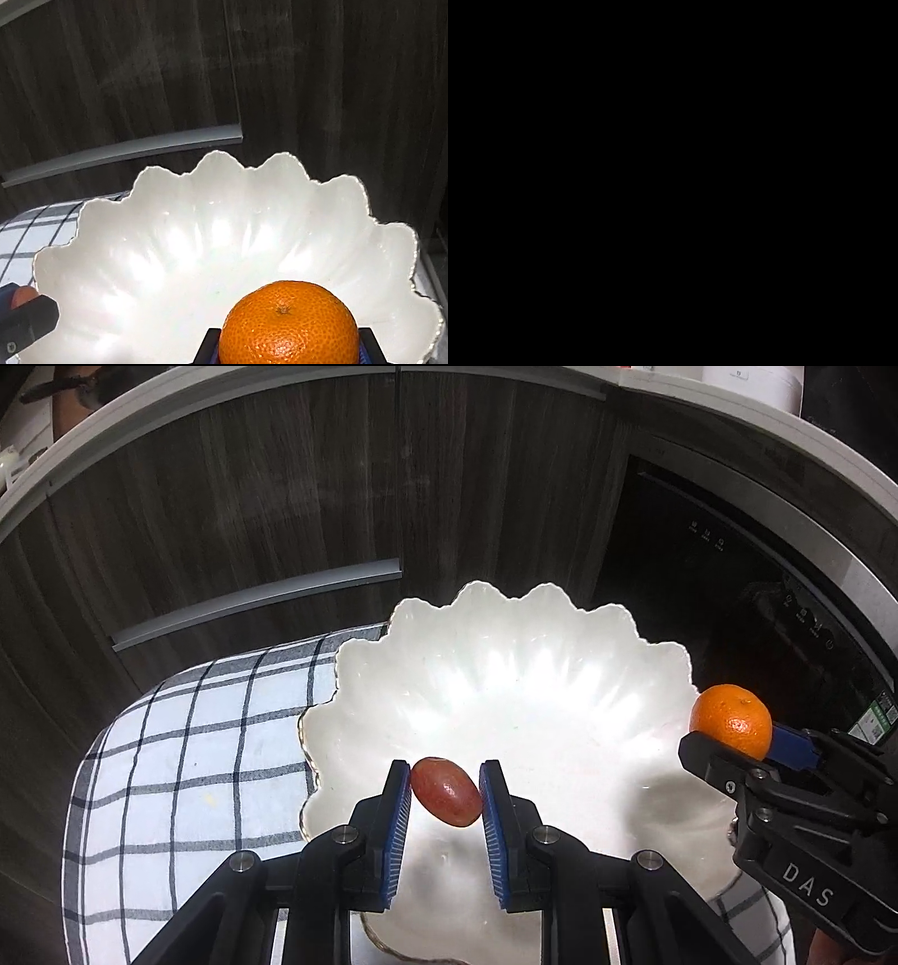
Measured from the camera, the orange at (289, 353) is 8.3 centimetres away.
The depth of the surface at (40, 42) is 52.0 centimetres.
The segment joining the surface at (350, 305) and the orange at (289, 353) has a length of 14.8 centimetres.
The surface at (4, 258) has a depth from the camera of 36.2 centimetres.
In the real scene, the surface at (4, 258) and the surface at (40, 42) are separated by 38.2 centimetres, point to point.
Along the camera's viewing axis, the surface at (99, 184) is 69.9 centimetres out.
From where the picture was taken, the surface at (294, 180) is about 27.2 centimetres away.
